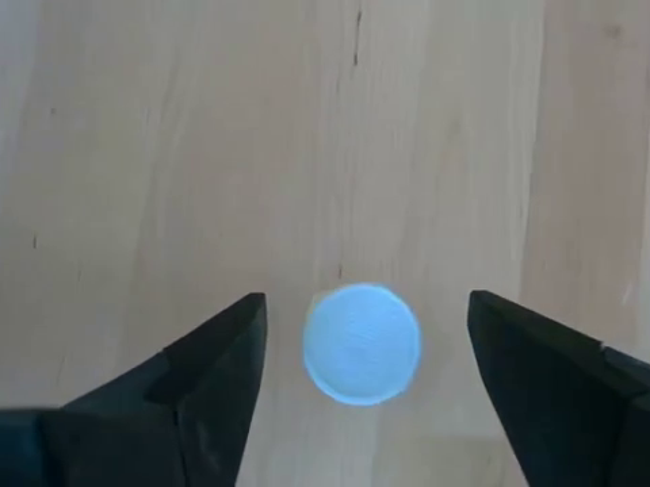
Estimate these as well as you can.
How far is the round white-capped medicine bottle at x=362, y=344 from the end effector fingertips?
1.6 cm.
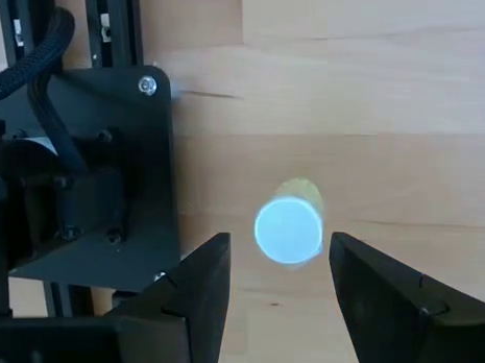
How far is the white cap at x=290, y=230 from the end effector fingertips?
2.2 cm.
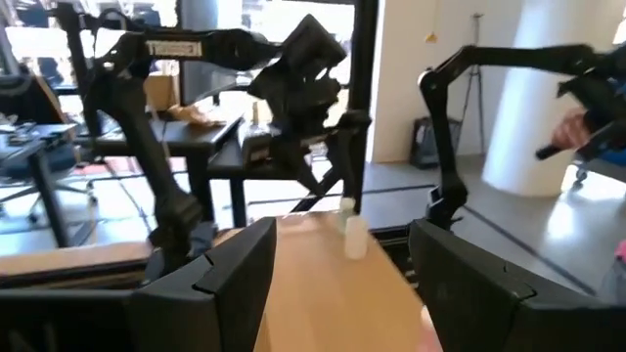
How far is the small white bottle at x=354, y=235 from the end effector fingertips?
37.1 cm.
